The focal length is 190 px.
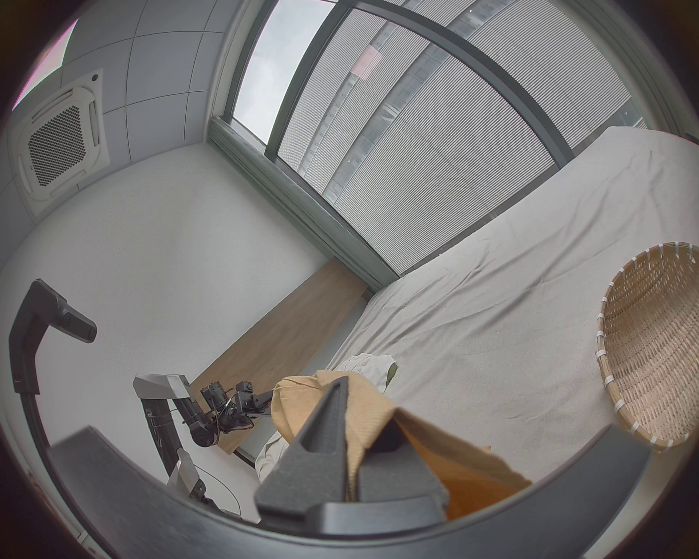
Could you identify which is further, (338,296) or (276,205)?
(276,205)

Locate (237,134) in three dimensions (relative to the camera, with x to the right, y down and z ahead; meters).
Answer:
(-1.070, -1.401, 1.358)

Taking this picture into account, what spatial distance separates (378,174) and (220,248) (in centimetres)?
123.5

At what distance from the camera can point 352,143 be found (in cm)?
113.2

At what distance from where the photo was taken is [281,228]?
5.109 feet

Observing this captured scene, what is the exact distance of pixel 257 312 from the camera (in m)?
1.14

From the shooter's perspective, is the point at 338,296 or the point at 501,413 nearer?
the point at 501,413

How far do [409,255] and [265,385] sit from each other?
4.200 ft

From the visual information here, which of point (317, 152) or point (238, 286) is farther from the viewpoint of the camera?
point (317, 152)

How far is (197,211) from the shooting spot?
3.989 ft

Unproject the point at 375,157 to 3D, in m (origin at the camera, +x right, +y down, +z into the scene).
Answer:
(0.175, -0.815, 1.115)

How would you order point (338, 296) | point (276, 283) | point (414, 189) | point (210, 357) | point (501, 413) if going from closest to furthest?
1. point (501, 413)
2. point (210, 357)
3. point (414, 189)
4. point (276, 283)
5. point (338, 296)

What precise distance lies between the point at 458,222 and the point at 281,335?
1312 mm

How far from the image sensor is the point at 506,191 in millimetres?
808

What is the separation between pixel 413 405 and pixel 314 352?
2.724ft

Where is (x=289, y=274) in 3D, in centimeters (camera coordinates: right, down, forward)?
(-45.1, -4.1, 139.0)

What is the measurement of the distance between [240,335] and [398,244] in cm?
124.0

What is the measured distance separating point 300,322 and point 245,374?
1.515 feet

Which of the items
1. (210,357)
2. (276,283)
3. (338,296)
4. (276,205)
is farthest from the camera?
(276,205)

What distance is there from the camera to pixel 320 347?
116.1 centimetres

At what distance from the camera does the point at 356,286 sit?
1.56m

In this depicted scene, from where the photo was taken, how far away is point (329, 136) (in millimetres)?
1182

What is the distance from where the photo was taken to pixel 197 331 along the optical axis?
898 millimetres
